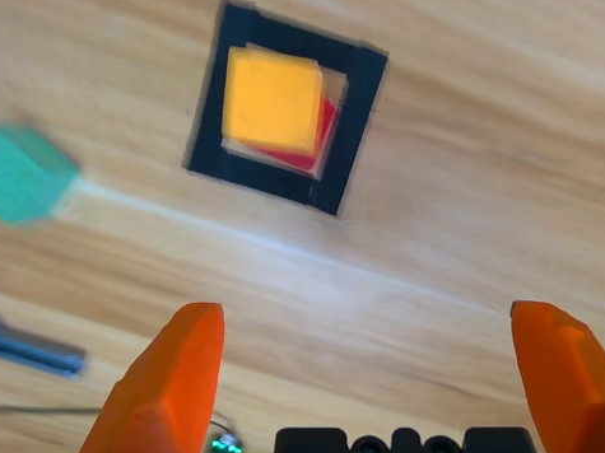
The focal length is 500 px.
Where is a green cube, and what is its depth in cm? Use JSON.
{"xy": [10, 169], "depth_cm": 27.6}
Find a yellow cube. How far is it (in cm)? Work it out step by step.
Position in the image: (274, 90)
Opposite edges: (226, 93), (320, 107)
Size in pixels = √((320 − 226)² + (107 − 93)²) = 95 px
Physical size ≈ 4.4 cm
Depth = focal length × physical size ÷ size in pixels = 500 × 4.4 ÷ 95 = 23.2 cm
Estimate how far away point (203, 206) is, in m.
0.321
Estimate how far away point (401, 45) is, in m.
0.295
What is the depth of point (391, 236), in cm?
32.5
